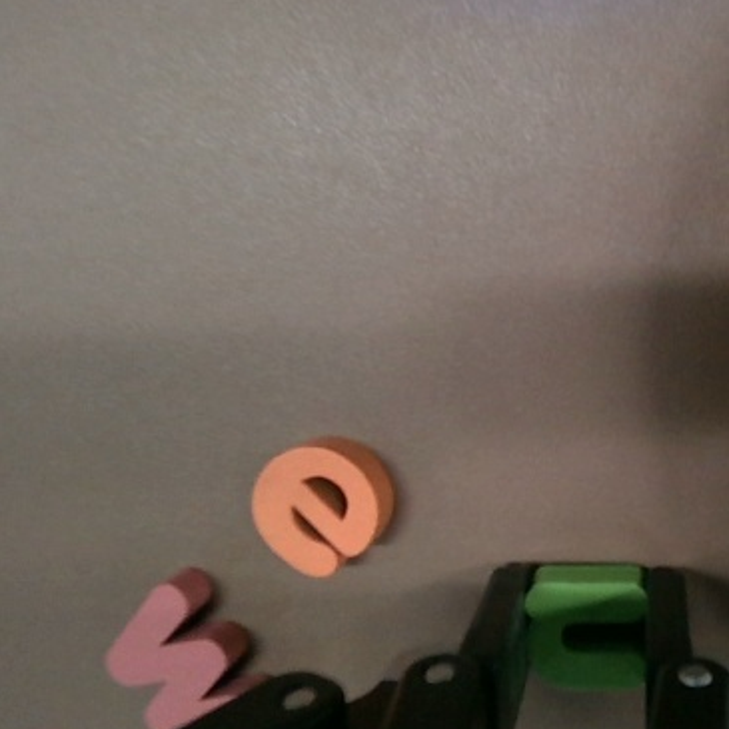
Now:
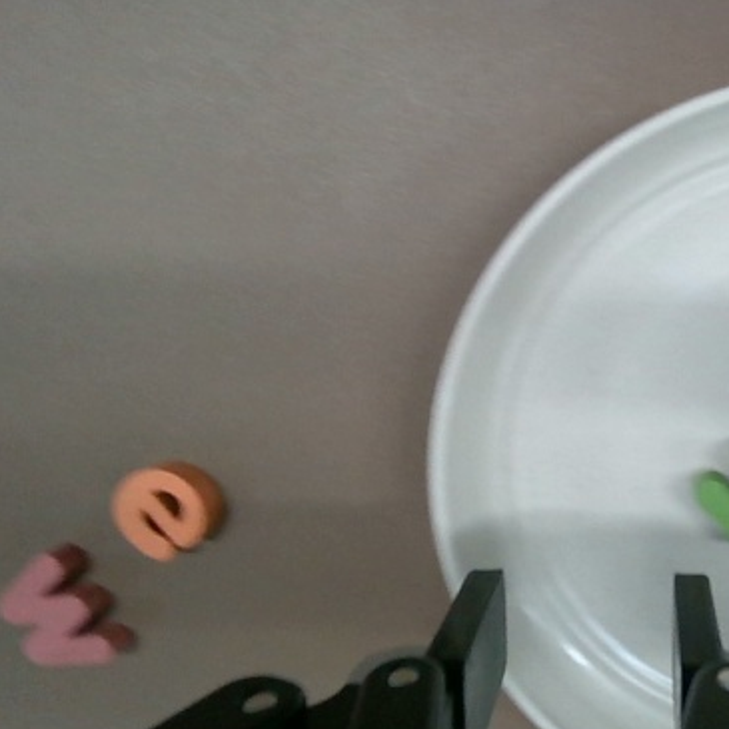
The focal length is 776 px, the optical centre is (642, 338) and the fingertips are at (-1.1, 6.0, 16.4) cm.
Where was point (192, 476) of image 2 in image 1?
[357, 456]
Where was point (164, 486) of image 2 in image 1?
[321, 469]
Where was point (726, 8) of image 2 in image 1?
out of view
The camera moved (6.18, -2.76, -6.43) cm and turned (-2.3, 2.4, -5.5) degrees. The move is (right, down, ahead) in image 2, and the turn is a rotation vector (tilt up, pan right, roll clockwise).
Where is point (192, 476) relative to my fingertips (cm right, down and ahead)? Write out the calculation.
In image 1: (357, 456)
Lens distortion: small
With the camera's turn undone = (357, 456) rotated by (2.3, -2.4, 5.5) degrees = (312, 396)
Shift in x = 312 - 192 = 120 px
Pixels from centre = 312 - 642 = -330 px
Depth = (focal length * move right - pixels from centre * move ahead) / shift = (776 * 6.18 - (-330) * (-6.43)) / 120 = (4795.68 - 2121.9) / 120 = 2673.78 / 120 = 22.3 cm
Right of the camera ≈ -13.1 cm
Down from the camera ≈ 4.0 cm
From the fingertips = (right, down, depth) - fingertips = (-13.1, 4.0, 22.3) - (-1.1, 6.0, 16.4) = (-12.0, -2.0, 5.9) cm
Is that point where the fingertips would close? no
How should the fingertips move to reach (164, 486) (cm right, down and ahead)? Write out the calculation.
In image 1: (321, 469)
Lens distortion: small
With the camera's turn undone = (321, 469) rotated by (2.3, -2.4, 5.5) degrees = (274, 406)
Shift in x = 274 - 164 = 110 px
Pixels from centre = 274 - 642 = -368 px
Depth = (focal length * move right - pixels from centre * move ahead) / shift = (776 * 6.18 - (-368) * (-6.43)) / 110 = (4795.68 - 2366.24) / 110 = 2429.44 / 110 = 22.1 cm
Right of the camera ≈ -13.8 cm
Down from the camera ≈ 4.3 cm
From the fingertips = (right, down, depth) - fingertips = (-13.8, 4.3, 22.1) - (-1.1, 6.0, 16.4) = (-12.7, -1.7, 5.7) cm
Is that point where the fingertips would close? no
